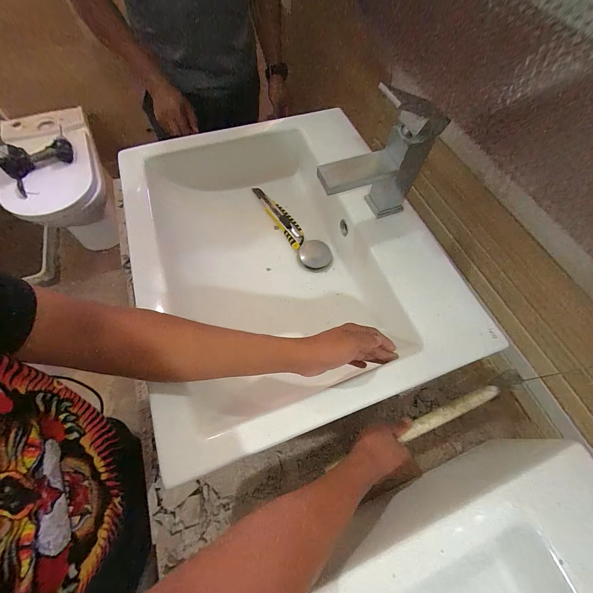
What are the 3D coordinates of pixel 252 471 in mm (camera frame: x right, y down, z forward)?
(-70, 274, 417)

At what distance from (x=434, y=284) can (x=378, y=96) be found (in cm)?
39.3

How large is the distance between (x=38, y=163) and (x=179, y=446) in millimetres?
1670

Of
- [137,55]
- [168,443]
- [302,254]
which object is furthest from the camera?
[137,55]

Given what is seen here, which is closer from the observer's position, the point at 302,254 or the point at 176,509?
the point at 176,509

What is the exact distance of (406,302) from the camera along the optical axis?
15.94 inches

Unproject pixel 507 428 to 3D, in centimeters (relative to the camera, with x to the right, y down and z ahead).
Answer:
(37.3, 23.3, 46.9)

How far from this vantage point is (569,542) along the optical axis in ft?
1.02

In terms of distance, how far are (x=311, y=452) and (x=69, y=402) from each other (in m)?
0.34

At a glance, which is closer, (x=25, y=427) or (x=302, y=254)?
(x=25, y=427)

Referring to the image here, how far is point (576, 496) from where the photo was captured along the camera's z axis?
315 millimetres

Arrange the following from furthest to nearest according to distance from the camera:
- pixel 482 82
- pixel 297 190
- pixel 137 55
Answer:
pixel 137 55 → pixel 297 190 → pixel 482 82

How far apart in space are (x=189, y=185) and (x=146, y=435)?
0.48 m

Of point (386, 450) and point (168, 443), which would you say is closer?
point (168, 443)

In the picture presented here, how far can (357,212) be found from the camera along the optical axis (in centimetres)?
53.9

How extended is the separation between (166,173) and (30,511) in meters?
0.54

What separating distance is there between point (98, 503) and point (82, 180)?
1.58 meters

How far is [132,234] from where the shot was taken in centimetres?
42.0

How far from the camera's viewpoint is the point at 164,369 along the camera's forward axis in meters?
0.30

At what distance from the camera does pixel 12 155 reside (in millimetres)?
1190

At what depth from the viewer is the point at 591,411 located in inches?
14.93

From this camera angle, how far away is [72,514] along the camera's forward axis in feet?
0.81

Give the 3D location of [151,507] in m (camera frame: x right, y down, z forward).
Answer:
(-0.216, 0.315, 0.396)
